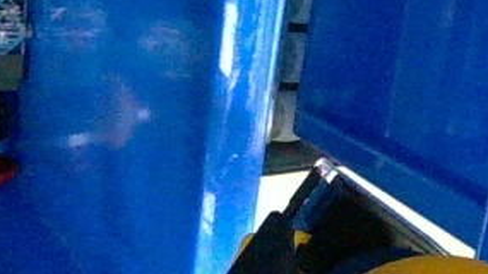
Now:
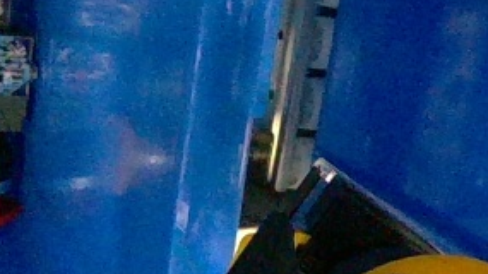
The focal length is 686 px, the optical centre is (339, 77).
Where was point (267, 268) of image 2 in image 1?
on the gripper
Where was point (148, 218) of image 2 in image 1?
[170, 168]
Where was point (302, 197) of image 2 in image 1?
on the gripper
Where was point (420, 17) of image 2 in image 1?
out of view
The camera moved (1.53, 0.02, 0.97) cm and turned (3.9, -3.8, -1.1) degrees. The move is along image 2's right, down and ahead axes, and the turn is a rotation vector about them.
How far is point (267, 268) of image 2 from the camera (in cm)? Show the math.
In image 1: it moves with the camera, so can't triangulate
Estimated depth ≈ 8.2 cm
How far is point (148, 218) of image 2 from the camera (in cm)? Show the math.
In image 1: (170, 168)
Lens distortion: small
With the camera's turn undone = (170, 168) rotated by (-3.9, 3.8, 1.1) degrees = (214, 212)
Parallax in x = 214 − 148 = 66 px
Pixels from centre = 214 − 339 = -125 px
Depth = (focal length × move right − pixels from centre × move ahead) ÷ parallax = (686 × 1.53 − (-125) × 0.97) ÷ 66 = (1049.58 − (-121.25)) ÷ 66 = 1170.83 ÷ 66 = 17.7 cm
